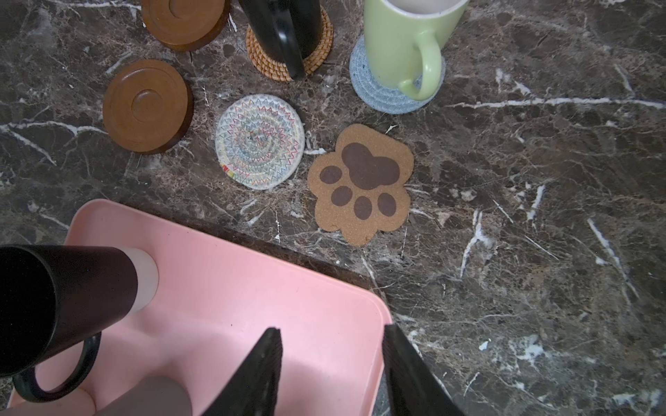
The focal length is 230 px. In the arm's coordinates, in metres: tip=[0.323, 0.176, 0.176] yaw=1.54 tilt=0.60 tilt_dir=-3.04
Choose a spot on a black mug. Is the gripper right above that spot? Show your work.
Black mug: at (70, 289)
Where the gripper would land: (343, 275)
Offset right in the picture ≈ -0.204 m
Offset up in the picture ≈ 0.003 m
Picture right, in the arm's axes = (cos(yaw), sin(yaw)) = (cos(1.54), sin(1.54)) = (0.031, 1.000)
Picture up, in the arm's axes = (-sin(yaw), cos(yaw)) = (-1.000, 0.031)
Move = offset right × picture right + offset up × picture up = -0.204 × (0.031, 1.000) + 0.003 × (-1.000, 0.031) = (-0.009, -0.204) m
Target = tip + move = (0.323, 0.176) + (-0.009, -0.204) = (0.314, -0.028) m
Distance to move = √((-0.009)² + (-0.204)²) = 0.204 m
Lined up (within 0.02 m)? 0.204 ≥ 0.02, so no
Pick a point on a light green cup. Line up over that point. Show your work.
Light green cup: at (408, 28)
Where the gripper would land: (343, 275)
Offset right in the picture ≈ 0.053 m
Offset up in the picture ≈ 0.182 m
Picture right, in the arm's axes = (cos(yaw), sin(yaw)) = (cos(1.54), sin(1.54)) = (0.031, 1.000)
Picture up, in the arm's axes = (-sin(yaw), cos(yaw)) = (-1.000, 0.031)
Move = offset right × picture right + offset up × picture up = 0.053 × (0.031, 1.000) + 0.182 × (-1.000, 0.031) = (-0.180, 0.059) m
Target = tip + move = (0.323, 0.176) + (-0.180, 0.059) = (0.143, 0.235) m
Distance to move = √((-0.180)² + 0.059²) = 0.189 m
Lined up to begin with (within 0.02 m)? 0.189 ≥ 0.02, so no
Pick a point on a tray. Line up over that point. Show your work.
Tray: at (230, 292)
Where the gripper would land: (343, 275)
Offset right in the picture ≈ -0.127 m
Offset up in the picture ≈ -0.018 m
Picture right, in the arm's axes = (cos(yaw), sin(yaw)) = (cos(1.54), sin(1.54)) = (0.031, 1.000)
Picture up, in the arm's axes = (-sin(yaw), cos(yaw)) = (-1.000, 0.031)
Move = offset right × picture right + offset up × picture up = -0.127 × (0.031, 1.000) + (-0.018) × (-1.000, 0.031) = (0.014, -0.128) m
Target = tip + move = (0.323, 0.176) + (0.014, -0.128) = (0.337, 0.048) m
Distance to move = √(0.014² + (-0.128)²) = 0.129 m
Lined up to begin with (within 0.02 m)? 0.129 ≥ 0.02, so no
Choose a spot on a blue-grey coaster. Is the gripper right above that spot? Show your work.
Blue-grey coaster: at (387, 100)
Where the gripper would land: (343, 275)
Offset right in the picture ≈ 0.052 m
Offset up in the picture ≈ 0.184 m
Picture right, in the arm's axes = (cos(yaw), sin(yaw)) = (cos(1.54), sin(1.54)) = (0.031, 1.000)
Picture up, in the arm's axes = (-sin(yaw), cos(yaw)) = (-1.000, 0.031)
Move = offset right × picture right + offset up × picture up = 0.052 × (0.031, 1.000) + 0.184 × (-1.000, 0.031) = (-0.182, 0.058) m
Target = tip + move = (0.323, 0.176) + (-0.182, 0.058) = (0.141, 0.234) m
Distance to move = √((-0.182)² + 0.058²) = 0.191 m
Lined up (within 0.02 m)? 0.191 ≥ 0.02, so no
